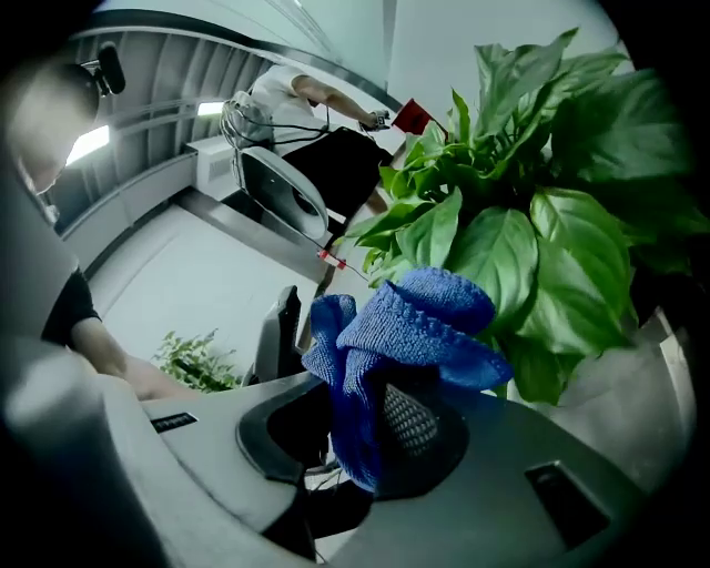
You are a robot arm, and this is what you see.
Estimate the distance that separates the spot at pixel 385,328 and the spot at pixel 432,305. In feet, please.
0.1ft
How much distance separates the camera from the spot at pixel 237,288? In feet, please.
7.3ft
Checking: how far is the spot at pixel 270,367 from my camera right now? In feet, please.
0.4ft
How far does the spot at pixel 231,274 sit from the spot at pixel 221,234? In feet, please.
2.7ft
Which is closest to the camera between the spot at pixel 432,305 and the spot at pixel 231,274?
the spot at pixel 432,305
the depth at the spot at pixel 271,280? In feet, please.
8.5ft
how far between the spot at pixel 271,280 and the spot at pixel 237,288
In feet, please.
1.8ft
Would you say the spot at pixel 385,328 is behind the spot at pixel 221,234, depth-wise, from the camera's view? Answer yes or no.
no
